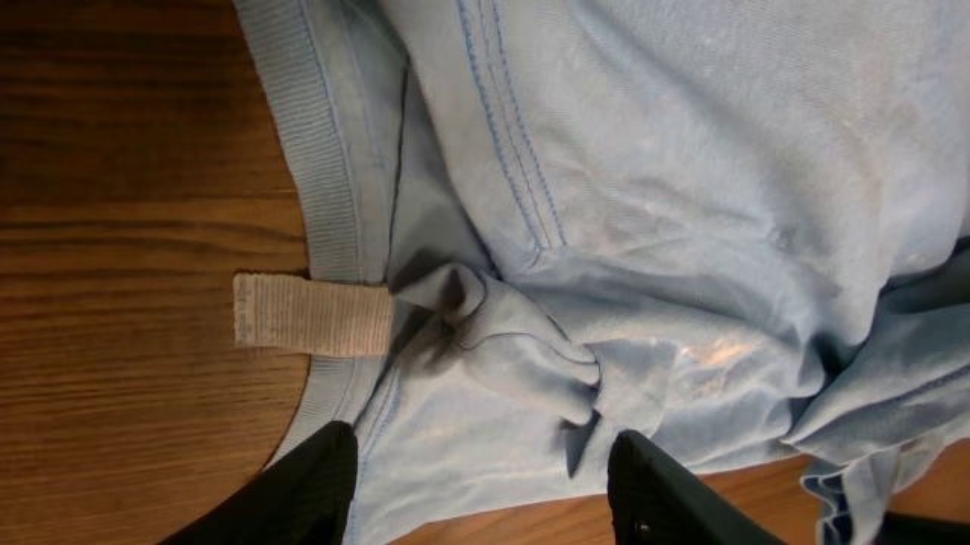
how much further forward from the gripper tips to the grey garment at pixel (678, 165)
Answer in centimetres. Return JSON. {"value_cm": 9.3}
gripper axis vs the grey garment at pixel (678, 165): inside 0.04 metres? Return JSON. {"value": false}
